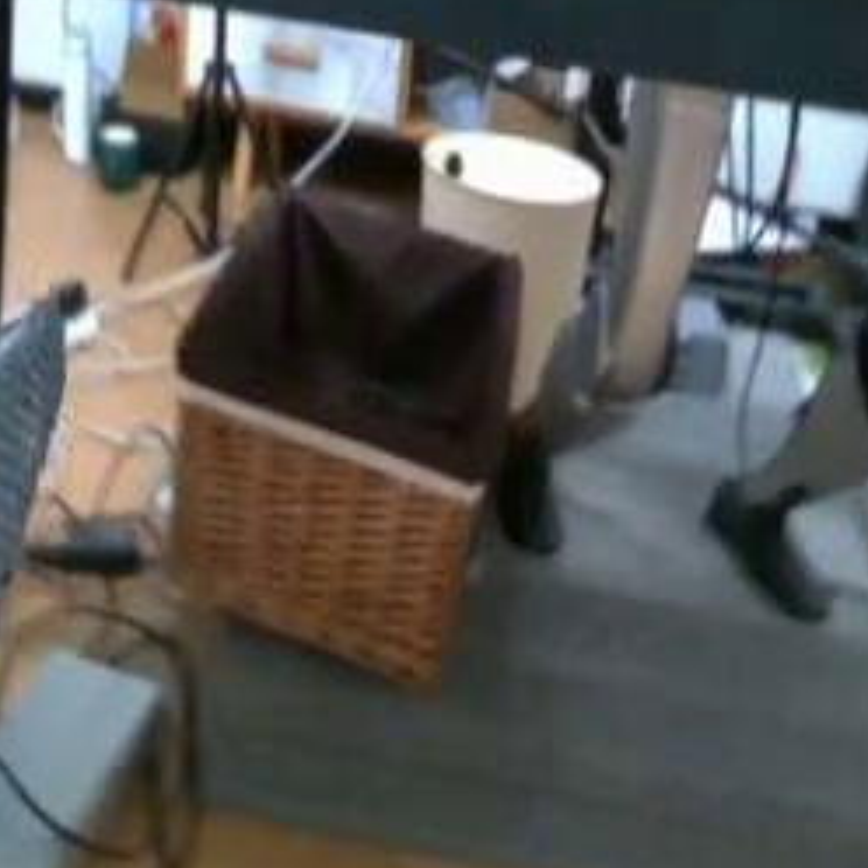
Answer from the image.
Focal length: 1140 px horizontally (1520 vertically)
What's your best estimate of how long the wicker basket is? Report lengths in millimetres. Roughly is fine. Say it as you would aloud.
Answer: Two hundred eighty-three millimetres
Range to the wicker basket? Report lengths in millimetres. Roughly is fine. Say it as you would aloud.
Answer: One thousand one hundred four millimetres
